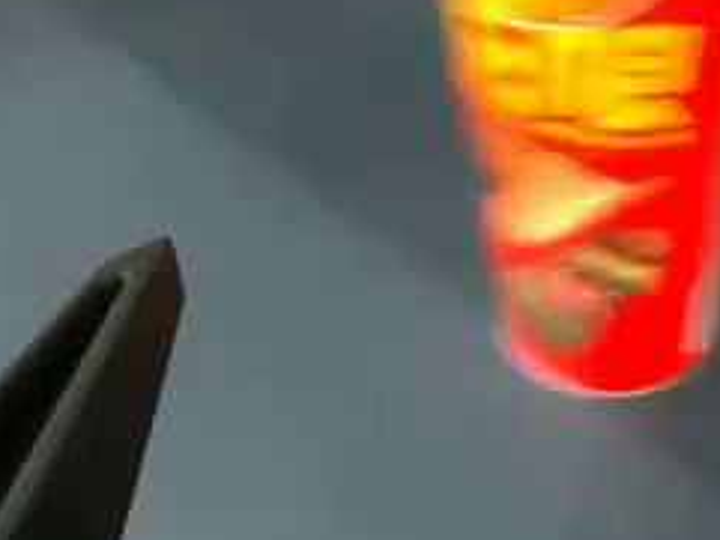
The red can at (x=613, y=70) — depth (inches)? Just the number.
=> 6.8
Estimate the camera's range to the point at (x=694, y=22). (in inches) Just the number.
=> 6.5
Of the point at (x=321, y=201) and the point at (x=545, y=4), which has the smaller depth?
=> point at (x=545, y=4)
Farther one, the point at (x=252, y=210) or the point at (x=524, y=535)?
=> point at (x=252, y=210)
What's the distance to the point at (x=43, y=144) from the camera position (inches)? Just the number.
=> 14.9
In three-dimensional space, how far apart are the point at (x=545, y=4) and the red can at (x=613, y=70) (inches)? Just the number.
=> 0.7
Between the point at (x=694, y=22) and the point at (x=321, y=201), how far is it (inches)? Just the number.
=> 7.4
